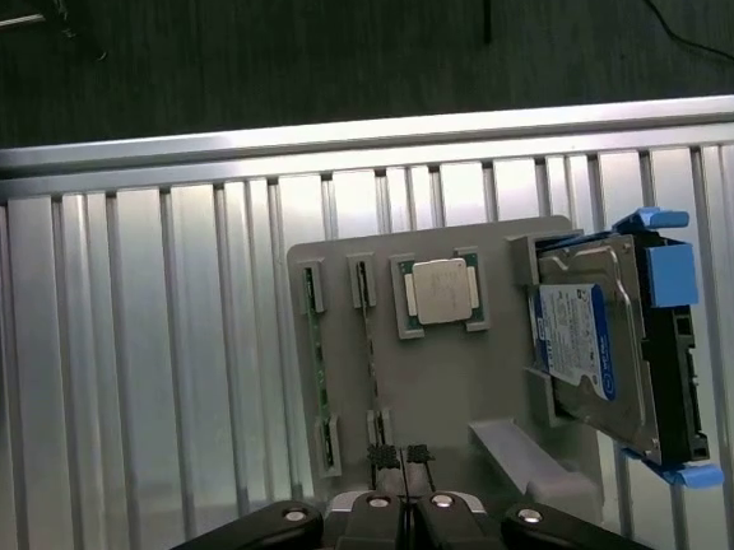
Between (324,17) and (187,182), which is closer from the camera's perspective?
(187,182)

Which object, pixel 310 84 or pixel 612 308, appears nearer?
pixel 612 308

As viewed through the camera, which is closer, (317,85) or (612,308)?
(612,308)

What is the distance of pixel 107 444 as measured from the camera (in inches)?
14.30

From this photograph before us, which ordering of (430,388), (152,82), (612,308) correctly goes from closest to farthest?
(612,308) < (430,388) < (152,82)

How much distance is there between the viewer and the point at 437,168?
375mm

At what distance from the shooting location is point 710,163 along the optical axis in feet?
1.23

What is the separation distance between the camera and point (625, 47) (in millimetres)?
1241

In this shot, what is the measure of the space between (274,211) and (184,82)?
100.0 centimetres

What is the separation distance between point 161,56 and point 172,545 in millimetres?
1172

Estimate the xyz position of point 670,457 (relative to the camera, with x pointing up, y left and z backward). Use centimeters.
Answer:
(-7.9, -13.1, -21.2)

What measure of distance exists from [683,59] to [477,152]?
1219 mm

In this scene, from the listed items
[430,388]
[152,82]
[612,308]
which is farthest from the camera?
[152,82]

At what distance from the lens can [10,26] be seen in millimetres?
1085

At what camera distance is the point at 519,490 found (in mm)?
248

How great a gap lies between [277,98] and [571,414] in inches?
42.60

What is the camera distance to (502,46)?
1231mm

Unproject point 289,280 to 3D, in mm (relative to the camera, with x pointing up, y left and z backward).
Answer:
(-4, 55, -364)

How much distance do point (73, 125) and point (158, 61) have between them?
253 millimetres

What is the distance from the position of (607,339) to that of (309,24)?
3.936 ft

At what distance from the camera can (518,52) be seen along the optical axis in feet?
4.04

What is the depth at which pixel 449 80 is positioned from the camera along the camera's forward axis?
1.22 meters

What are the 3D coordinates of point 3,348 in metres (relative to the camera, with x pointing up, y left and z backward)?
(-0.053, 0.263, -0.364)
